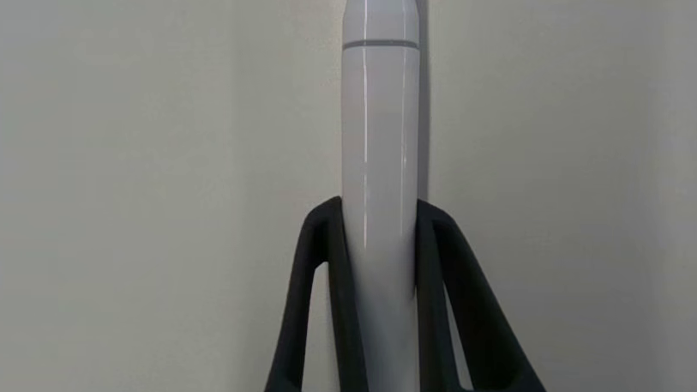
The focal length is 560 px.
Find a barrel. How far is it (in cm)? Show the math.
Pixel: (380, 124)
Edges: (343, 206), (416, 206)
Span in pixels = 416 - 343 = 73 px
Actual span ≈ 1.6 cm
Depth = focal length * actual span / span in pixels = 560 * 1.6 / 73 = 12.3 cm
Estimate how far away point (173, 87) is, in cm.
14.9
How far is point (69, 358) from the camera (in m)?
0.15
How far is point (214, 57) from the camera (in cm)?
14.7
